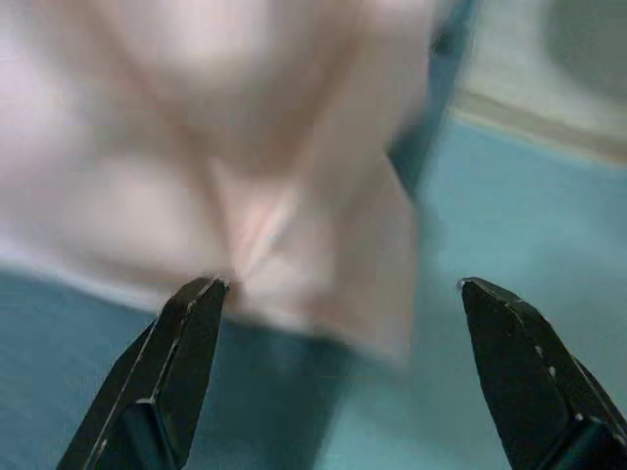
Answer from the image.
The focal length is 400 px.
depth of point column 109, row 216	9.1 cm
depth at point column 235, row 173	10.1 cm
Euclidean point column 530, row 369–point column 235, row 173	7.8 cm
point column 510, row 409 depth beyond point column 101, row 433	2.1 cm
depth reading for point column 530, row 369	7.8 cm
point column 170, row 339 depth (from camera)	7.5 cm
